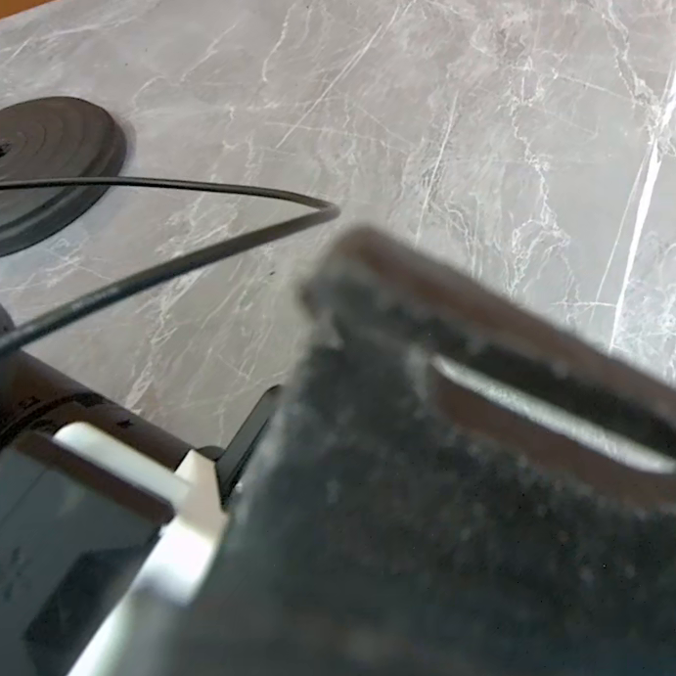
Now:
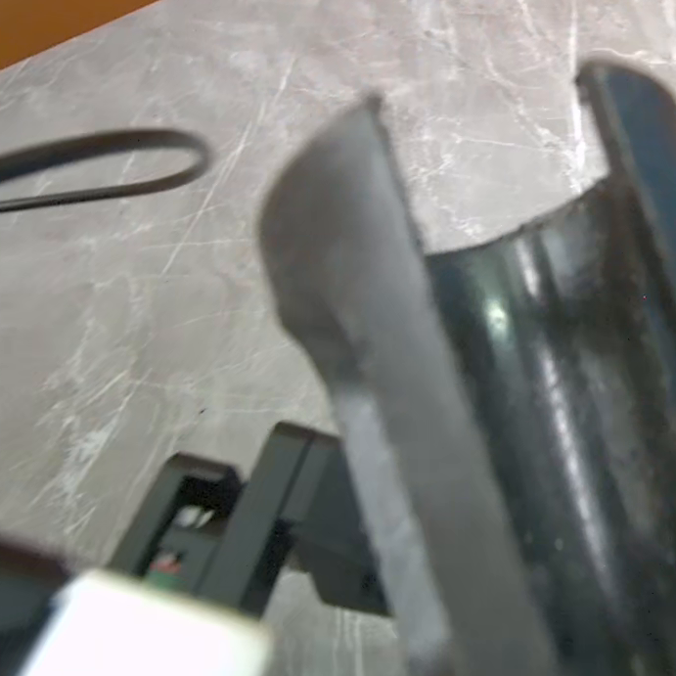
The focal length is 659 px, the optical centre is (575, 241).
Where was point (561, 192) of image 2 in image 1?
[635, 146]
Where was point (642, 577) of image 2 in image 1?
moved
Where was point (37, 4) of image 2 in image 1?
out of view
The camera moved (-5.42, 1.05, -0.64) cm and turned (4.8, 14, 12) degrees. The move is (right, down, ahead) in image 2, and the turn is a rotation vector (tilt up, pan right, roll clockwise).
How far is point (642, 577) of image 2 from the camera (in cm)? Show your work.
In image 1: it moved, so can't triangulate
Depth by eye: about 6.1 cm
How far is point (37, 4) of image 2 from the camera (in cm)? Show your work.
In image 1: out of view, so can't triangulate
Depth by eye: about 50.9 cm
